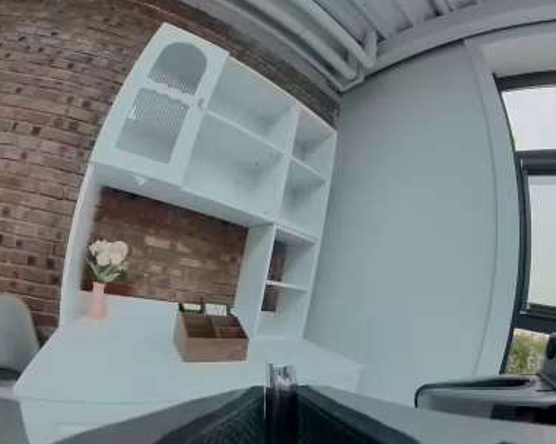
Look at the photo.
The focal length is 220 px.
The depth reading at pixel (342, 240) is 1180 millimeters.
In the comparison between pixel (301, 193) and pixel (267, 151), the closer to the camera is pixel (267, 151).
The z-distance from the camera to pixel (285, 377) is 83 millimeters.
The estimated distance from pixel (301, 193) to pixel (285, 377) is 1280 millimeters.
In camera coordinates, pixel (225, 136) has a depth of 981 millimeters.
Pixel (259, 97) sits 1114 millimeters from the camera.
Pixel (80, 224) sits 574 millimeters from the camera.
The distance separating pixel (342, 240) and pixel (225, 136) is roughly 774 millimeters.
